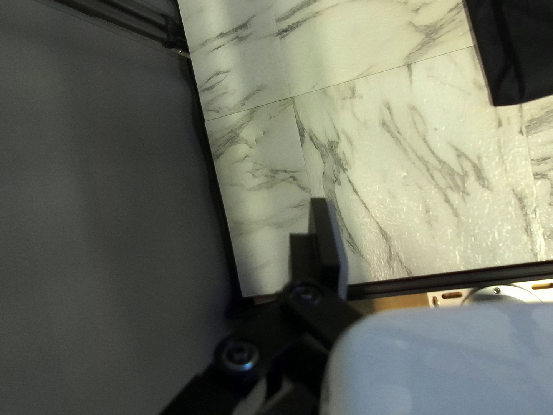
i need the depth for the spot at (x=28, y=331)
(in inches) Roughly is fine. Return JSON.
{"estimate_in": 15}
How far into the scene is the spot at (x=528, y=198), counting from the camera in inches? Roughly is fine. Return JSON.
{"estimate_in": 22}
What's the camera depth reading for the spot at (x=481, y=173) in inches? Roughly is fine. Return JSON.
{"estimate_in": 23}
